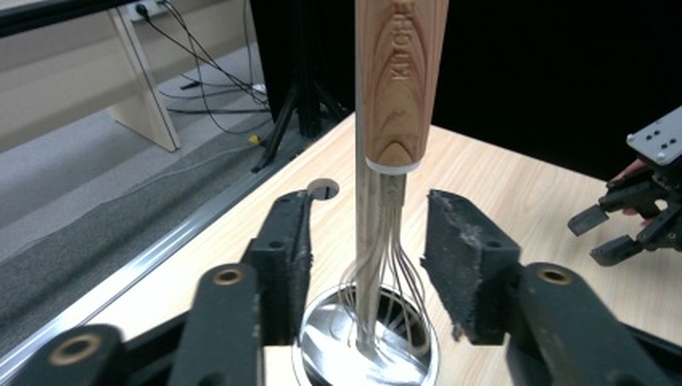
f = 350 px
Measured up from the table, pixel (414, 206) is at zero inches.
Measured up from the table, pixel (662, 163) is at six inches.
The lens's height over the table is fourteen inches.
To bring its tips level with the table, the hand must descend eleven inches.
